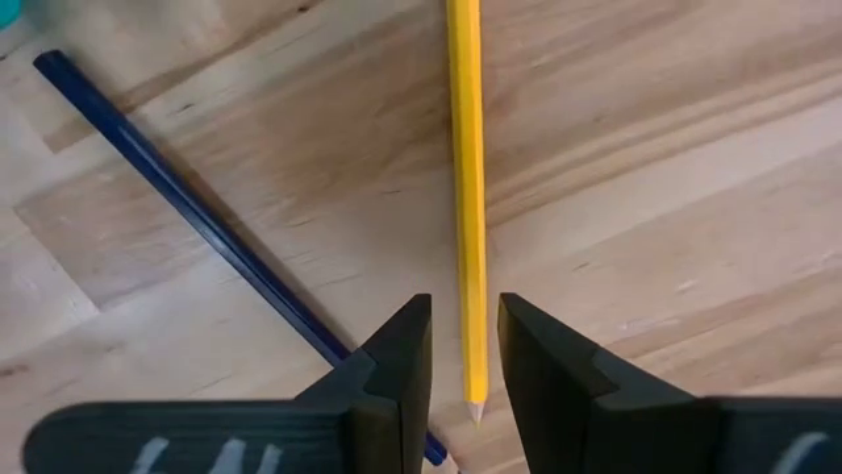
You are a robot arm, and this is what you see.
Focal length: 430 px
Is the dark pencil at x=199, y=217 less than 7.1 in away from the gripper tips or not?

yes

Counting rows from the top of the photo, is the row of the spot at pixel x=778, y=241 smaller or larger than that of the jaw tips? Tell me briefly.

The row number is smaller for the spot at pixel x=778, y=241.

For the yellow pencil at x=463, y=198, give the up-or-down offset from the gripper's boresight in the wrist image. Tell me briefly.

Just 1.0 in up.

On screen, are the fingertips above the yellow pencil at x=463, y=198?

No.

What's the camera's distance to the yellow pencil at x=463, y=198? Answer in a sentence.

I'd estimate 4.6 in.

